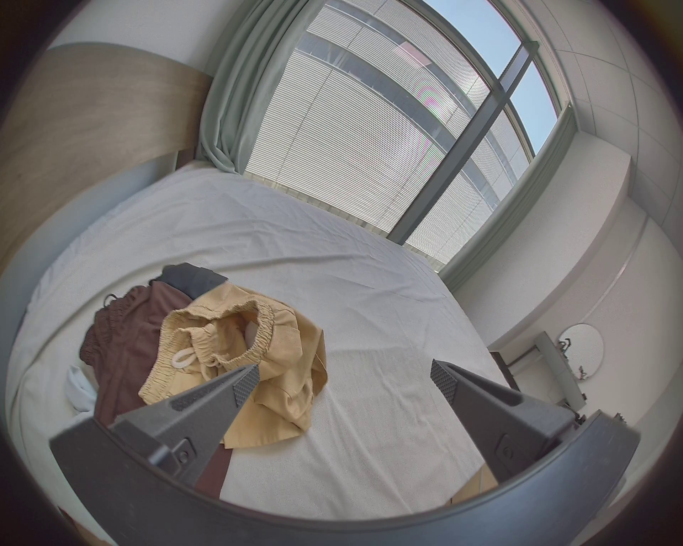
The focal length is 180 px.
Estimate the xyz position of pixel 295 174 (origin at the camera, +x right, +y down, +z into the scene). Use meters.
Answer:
(-0.298, -0.649, 1.101)

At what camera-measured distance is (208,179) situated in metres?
0.702

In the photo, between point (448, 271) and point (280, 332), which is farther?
point (448, 271)

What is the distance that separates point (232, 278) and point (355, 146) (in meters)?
1.115

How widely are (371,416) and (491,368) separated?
3.076 ft

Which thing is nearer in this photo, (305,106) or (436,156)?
(305,106)

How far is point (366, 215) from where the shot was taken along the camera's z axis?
1.420 m

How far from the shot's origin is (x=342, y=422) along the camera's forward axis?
313 mm

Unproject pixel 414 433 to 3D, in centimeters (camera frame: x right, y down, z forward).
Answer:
(18.7, 40.7, 35.4)

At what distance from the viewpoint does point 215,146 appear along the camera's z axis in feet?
2.370

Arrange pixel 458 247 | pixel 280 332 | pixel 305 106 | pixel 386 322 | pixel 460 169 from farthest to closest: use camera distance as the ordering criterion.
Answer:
pixel 458 247 → pixel 460 169 → pixel 305 106 → pixel 386 322 → pixel 280 332

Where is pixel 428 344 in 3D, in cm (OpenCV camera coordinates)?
(35.0, 28.3, 66.3)

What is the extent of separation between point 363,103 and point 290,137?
500 millimetres

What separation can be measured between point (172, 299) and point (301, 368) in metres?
0.267

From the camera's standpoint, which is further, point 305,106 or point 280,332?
point 305,106

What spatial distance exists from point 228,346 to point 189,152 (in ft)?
3.591

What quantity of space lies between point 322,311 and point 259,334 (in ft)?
1.017

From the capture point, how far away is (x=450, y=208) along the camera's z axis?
142.9cm

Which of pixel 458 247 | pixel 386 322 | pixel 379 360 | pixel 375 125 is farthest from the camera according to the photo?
pixel 458 247

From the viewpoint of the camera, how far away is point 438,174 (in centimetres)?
125.6

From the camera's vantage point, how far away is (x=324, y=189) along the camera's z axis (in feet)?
3.991

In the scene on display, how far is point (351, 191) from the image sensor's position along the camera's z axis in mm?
1262

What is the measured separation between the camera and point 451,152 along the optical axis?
3.804 feet
